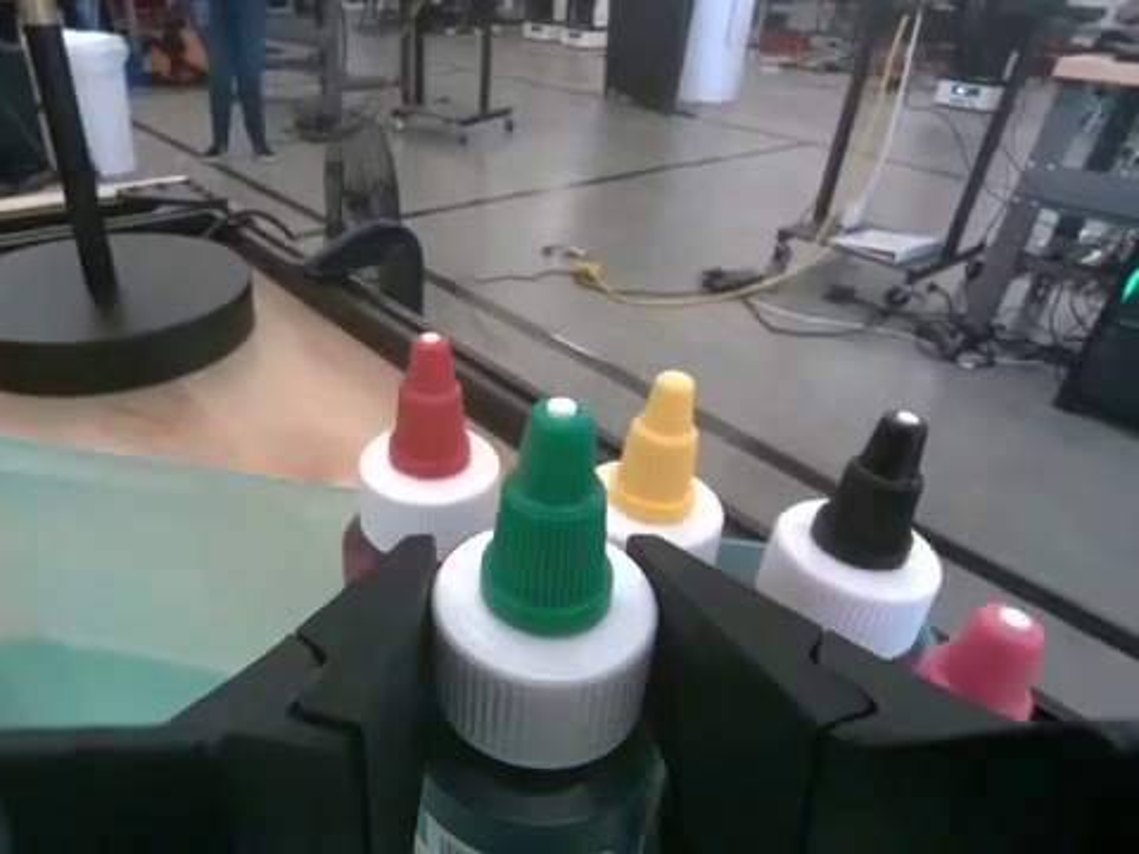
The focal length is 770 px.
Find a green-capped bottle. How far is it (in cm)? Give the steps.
Position in the image: (544, 622)
Opposite edges: (434, 620), (654, 629)
Size in the image = √((654 − 434)² + (629 − 620)²) = 220 px
Actual size ≈ 2.5 cm
Depth = focal length × actual size ÷ size in the image = 770 × 2.5 ÷ 220 = 8.8 cm
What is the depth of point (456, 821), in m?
0.090
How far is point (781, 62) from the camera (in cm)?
458.4
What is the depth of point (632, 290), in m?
2.603
